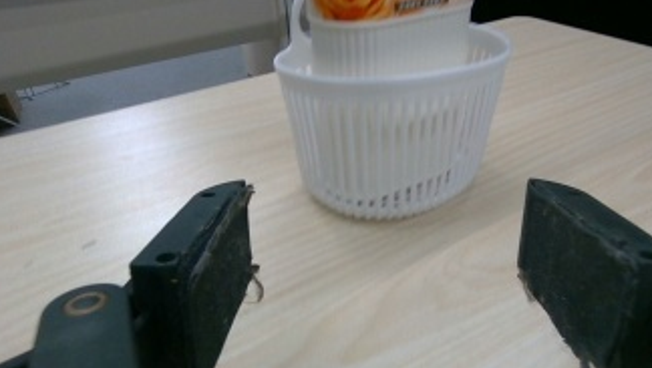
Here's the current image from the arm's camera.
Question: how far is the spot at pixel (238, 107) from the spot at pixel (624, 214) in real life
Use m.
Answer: Looks like 0.332 m.

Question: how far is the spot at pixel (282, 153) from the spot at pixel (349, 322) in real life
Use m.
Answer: Looks like 0.171 m.

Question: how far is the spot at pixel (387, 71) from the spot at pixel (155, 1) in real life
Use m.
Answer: Looks like 1.435 m.

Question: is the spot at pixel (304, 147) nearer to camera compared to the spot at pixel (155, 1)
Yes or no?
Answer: yes

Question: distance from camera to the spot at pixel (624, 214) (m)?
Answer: Around 0.264 m.

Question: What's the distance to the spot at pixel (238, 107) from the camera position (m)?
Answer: 0.428 m.

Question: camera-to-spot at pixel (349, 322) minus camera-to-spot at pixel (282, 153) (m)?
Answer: Something like -0.137 m.

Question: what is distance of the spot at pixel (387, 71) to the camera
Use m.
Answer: I'd say 0.235 m.

